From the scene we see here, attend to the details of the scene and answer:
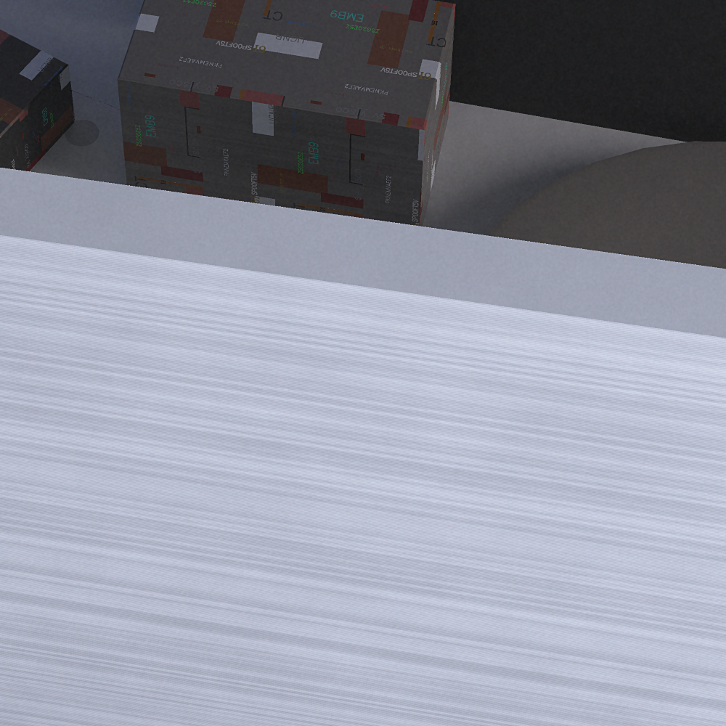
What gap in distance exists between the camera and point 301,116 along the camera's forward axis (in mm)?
1106

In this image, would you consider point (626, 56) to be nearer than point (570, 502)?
No

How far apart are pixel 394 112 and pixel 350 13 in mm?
57

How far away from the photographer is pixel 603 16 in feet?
3.736

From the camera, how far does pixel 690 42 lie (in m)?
1.141

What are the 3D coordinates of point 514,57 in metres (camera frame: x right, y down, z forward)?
(0.066, -0.133, 1.172)

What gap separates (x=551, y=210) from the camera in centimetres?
114.2

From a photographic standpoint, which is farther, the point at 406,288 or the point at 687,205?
the point at 687,205

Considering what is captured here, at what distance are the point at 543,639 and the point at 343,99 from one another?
399 millimetres

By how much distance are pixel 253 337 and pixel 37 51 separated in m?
0.536

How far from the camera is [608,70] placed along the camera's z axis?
1165 mm

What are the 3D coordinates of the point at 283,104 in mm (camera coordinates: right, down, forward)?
(-32, -105, 1103)

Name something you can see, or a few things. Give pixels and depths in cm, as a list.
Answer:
- box (290,102): 110.3 cm

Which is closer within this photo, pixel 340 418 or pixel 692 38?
pixel 340 418

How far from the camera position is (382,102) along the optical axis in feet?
3.622

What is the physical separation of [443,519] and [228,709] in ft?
0.466

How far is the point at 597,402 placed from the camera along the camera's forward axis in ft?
2.155

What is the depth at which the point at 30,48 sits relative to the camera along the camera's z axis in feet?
3.827
